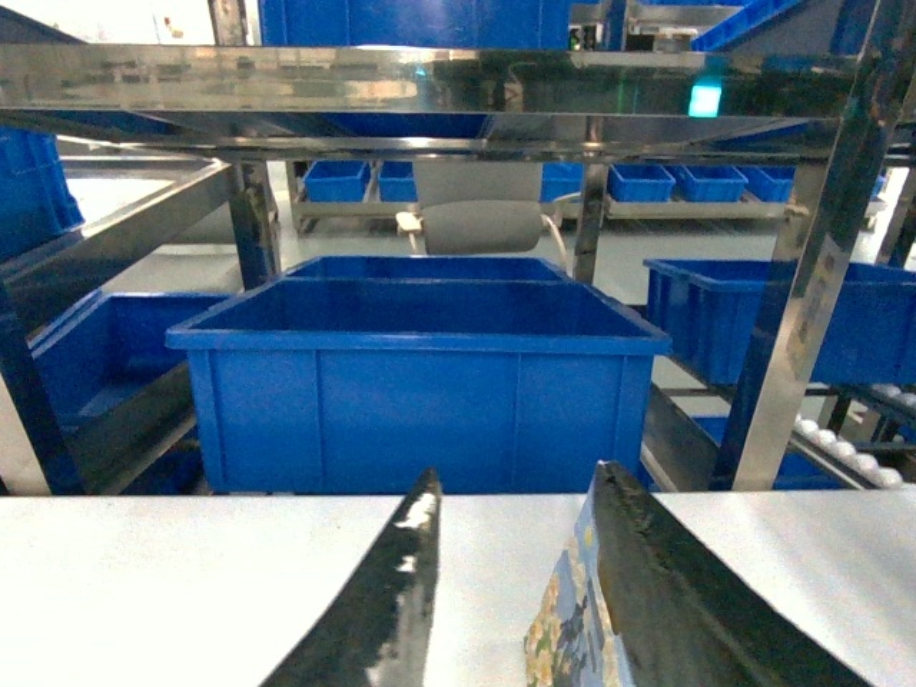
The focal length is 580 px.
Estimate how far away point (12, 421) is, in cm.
47.4
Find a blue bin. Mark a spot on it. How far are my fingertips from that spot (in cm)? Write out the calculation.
Where the fingertips would meet: pixel (522, 487), depth ≈ 10.0 cm
Blue bin: pixel (335, 385), depth ≈ 53.7 cm
Forward = object depth − fingertip depth = 53.7 − 10.0 = 43.7 cm
Right of the fingertips ≈ -13.5 cm
Down from the fingertips ≈ 0.4 cm
Straight-line distance = √(forward² + right² + down²) = √(43.7² + (-13.5)² + 0.4²) = 45.7 cm
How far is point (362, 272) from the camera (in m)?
1.17
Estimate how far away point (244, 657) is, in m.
0.37
